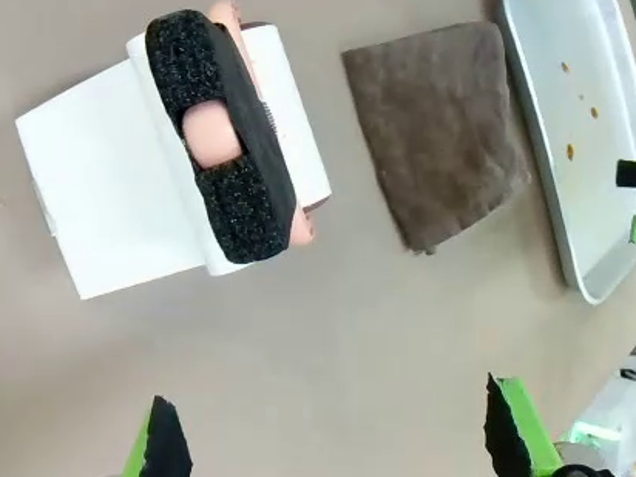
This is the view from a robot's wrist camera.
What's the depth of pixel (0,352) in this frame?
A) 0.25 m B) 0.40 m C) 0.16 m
A

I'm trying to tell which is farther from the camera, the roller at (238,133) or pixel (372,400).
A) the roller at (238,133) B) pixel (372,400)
B

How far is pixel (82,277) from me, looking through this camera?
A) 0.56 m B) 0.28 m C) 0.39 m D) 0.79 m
B

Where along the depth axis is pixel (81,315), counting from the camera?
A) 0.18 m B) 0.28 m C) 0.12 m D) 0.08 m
B

